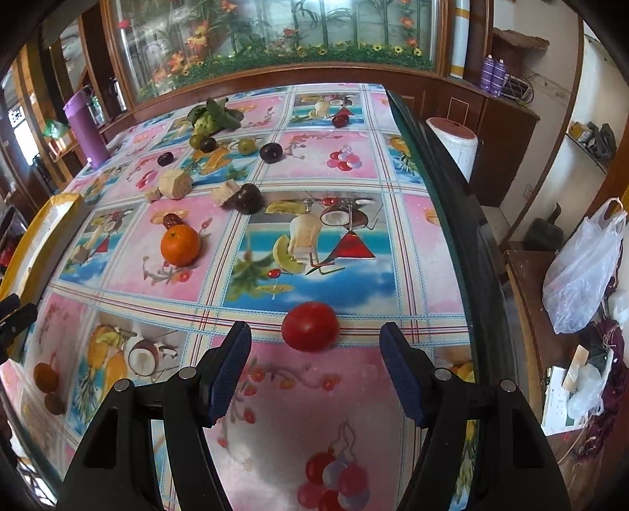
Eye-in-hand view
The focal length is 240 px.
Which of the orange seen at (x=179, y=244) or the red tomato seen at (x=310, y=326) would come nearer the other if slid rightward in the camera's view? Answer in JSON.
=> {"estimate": "the orange"}
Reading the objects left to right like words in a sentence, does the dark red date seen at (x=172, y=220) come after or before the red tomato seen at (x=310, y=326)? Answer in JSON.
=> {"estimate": "before"}
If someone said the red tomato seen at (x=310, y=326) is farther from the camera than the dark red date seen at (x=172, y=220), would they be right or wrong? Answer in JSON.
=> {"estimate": "wrong"}
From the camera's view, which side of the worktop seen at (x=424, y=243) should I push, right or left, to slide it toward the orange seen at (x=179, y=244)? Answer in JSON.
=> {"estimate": "right"}
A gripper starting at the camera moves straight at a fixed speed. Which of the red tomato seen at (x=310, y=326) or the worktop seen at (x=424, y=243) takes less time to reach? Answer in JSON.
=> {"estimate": "the red tomato"}
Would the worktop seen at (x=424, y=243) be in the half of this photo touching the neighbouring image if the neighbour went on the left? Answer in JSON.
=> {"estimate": "no"}
